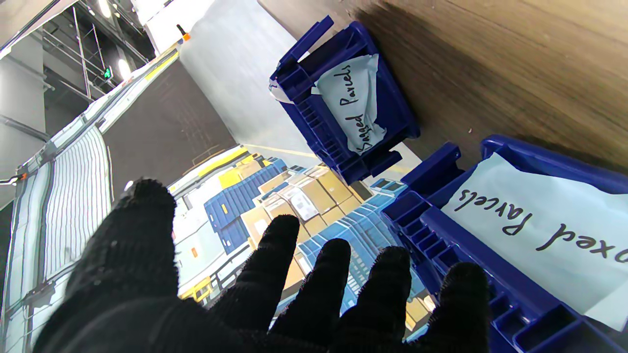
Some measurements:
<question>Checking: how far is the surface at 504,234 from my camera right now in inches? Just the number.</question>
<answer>8.2</answer>
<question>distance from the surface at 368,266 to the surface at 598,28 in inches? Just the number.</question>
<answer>16.9</answer>
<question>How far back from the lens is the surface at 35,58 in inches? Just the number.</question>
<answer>102.0</answer>
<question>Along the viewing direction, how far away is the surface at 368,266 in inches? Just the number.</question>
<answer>19.6</answer>
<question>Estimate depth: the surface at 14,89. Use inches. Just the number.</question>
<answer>88.2</answer>
